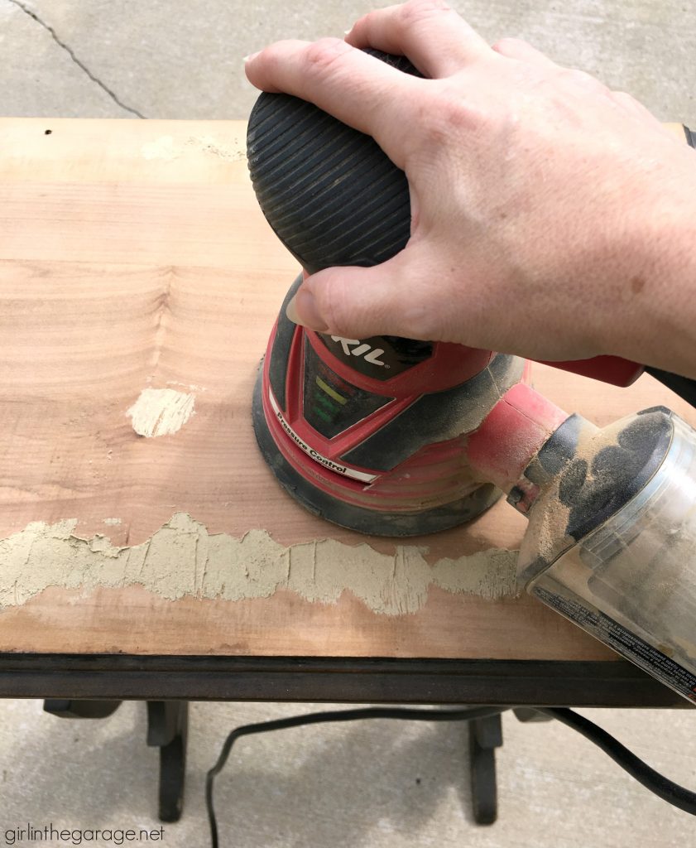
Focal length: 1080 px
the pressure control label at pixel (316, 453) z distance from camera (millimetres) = 519
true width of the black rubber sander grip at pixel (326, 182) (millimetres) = 76
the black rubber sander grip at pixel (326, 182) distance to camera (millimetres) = 398
